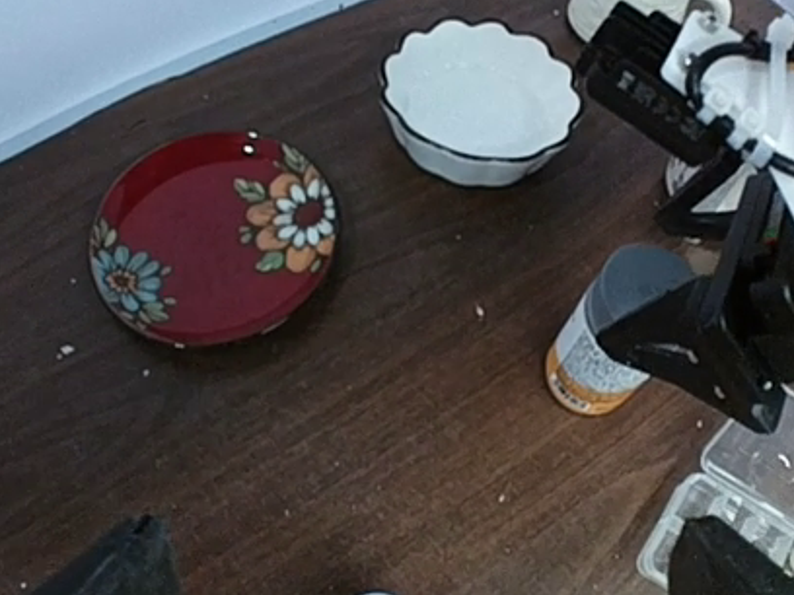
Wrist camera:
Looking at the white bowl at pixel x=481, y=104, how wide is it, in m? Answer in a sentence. Side to side, the width of the white bowl at pixel x=481, y=104 is about 0.137 m.
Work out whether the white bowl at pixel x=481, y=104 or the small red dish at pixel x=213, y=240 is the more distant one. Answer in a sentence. Ranking the white bowl at pixel x=481, y=104 and the small red dish at pixel x=213, y=240 by depth, the farther comes out as the white bowl.
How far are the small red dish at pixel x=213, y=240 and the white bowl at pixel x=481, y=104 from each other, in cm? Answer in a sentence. The small red dish at pixel x=213, y=240 and the white bowl at pixel x=481, y=104 are 21.5 cm apart.
